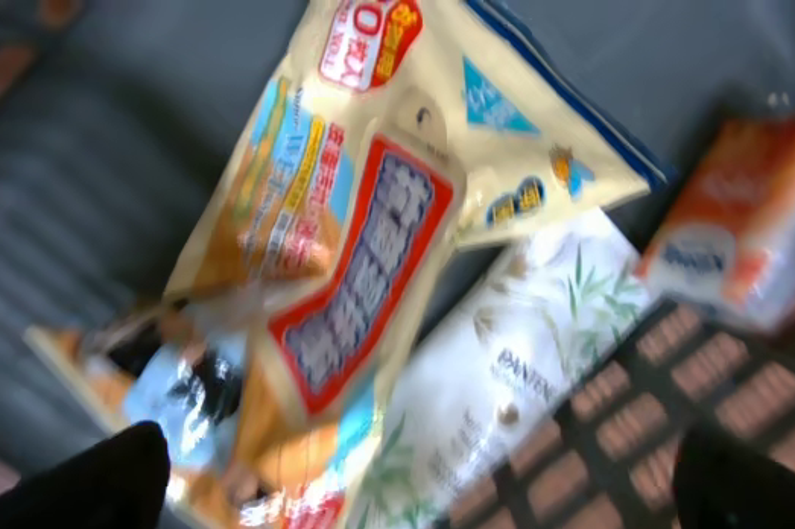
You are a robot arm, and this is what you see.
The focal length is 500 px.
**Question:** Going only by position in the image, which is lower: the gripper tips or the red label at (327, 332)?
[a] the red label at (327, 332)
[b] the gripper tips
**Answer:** [b] the gripper tips

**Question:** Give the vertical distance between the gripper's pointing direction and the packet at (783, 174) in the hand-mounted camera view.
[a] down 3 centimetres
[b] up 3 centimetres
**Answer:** [b] up 3 centimetres

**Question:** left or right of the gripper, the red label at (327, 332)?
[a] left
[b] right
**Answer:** [a] left

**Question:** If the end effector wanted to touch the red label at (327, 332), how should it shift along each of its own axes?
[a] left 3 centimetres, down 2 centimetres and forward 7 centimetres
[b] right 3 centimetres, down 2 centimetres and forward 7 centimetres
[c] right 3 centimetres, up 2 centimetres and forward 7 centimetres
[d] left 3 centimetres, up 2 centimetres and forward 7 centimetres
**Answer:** [a] left 3 centimetres, down 2 centimetres and forward 7 centimetres

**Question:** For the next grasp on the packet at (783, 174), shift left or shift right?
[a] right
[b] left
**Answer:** [a] right

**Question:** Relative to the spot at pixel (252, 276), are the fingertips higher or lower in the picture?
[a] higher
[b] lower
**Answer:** [b] lower

